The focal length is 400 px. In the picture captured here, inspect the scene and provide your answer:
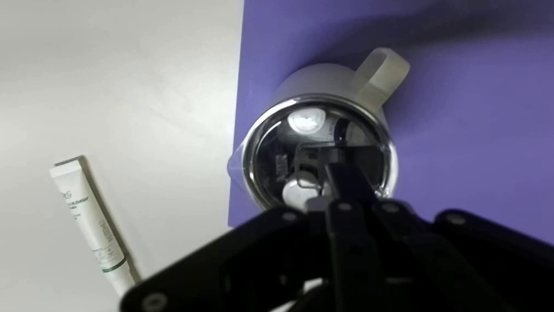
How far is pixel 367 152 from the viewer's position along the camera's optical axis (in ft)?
0.704

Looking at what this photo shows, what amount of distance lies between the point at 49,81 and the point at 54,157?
72 millimetres

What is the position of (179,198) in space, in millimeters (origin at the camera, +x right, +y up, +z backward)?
(-88, -38, -361)

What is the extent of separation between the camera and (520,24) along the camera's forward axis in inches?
10.49

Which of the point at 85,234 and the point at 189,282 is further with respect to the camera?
the point at 85,234

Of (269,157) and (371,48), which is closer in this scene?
(269,157)

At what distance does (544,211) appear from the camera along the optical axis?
313mm

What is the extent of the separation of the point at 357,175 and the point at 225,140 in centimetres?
19.2

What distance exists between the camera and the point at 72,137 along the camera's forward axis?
1.161ft

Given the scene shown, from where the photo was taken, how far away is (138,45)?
31.2 centimetres

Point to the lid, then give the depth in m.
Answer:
(272, 146), 0.228 m

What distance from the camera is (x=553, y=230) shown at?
12.55 inches

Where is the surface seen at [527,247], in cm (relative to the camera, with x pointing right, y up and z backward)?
(6.7, -2.5, -10.9)

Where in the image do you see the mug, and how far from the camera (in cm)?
(317, 78), 24.5 cm

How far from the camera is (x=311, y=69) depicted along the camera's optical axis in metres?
0.279

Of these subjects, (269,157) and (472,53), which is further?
(472,53)

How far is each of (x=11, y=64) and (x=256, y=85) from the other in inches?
8.33

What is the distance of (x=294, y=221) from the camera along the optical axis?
11.9cm

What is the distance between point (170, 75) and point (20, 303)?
33.1 centimetres
